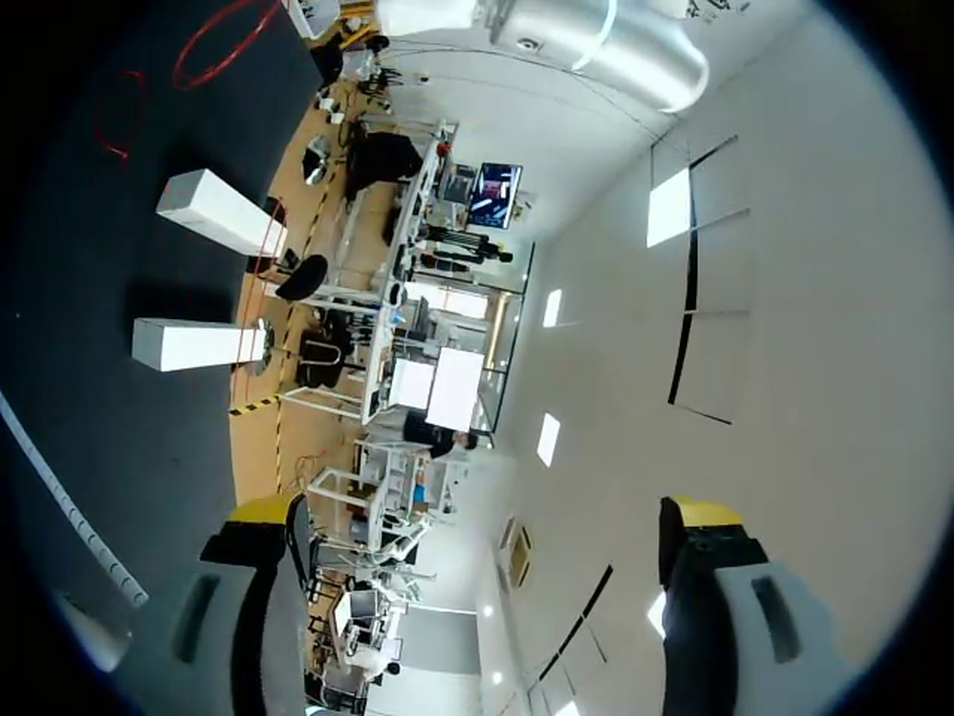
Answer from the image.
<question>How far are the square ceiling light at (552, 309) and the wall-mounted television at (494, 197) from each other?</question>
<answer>286.0 cm</answer>
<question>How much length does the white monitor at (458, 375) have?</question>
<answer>60.2 cm</answer>
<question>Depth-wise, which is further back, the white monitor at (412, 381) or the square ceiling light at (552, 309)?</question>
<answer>The square ceiling light</answer>
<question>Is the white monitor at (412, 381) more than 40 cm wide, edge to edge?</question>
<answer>No</answer>
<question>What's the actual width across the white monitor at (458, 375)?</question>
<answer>33.5 cm</answer>
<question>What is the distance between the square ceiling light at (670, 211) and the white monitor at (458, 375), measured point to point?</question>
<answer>216.9 cm</answer>
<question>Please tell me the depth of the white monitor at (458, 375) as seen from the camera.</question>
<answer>241.5 cm</answer>
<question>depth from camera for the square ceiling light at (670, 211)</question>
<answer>196.4 cm</answer>
